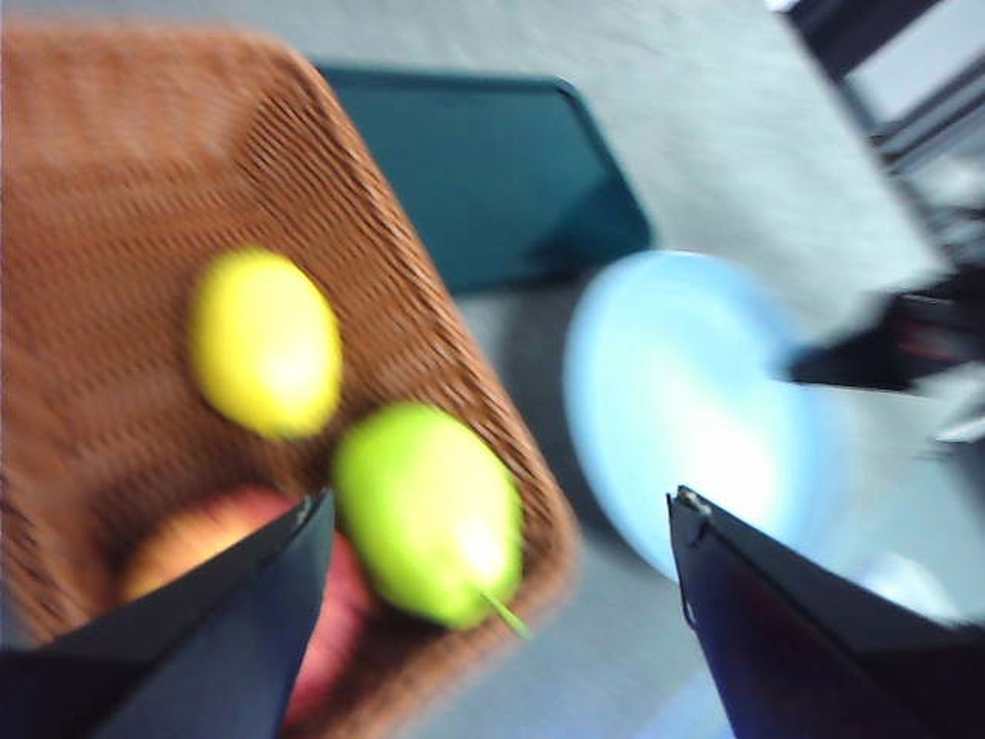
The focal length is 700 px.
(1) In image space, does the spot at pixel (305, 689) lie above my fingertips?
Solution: no
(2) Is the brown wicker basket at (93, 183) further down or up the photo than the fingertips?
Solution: up
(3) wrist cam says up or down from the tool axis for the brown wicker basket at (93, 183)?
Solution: up
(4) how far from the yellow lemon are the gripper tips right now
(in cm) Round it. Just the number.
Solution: 18
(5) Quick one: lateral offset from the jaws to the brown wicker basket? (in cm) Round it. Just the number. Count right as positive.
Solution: -19
